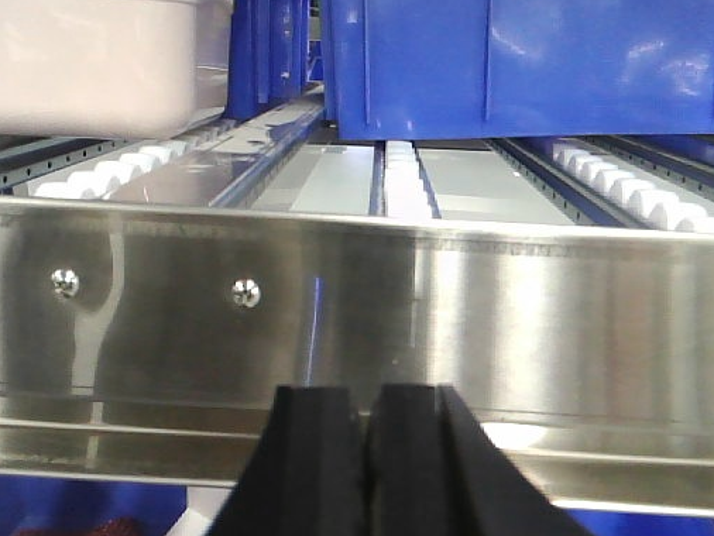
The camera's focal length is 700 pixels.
[request] Looking at this photo, what's the depth of the white bin at 62,34? Answer in m. Just the number.
[reply] 0.437
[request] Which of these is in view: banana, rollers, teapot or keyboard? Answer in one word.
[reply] Rollers
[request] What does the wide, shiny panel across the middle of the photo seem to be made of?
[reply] It seems to be made of metal, such as stainless steel.
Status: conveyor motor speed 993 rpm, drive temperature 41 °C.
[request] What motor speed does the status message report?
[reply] The status message reports a motor speed of 993 rpm.
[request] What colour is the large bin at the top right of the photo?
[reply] The large bin at the top right is blue.
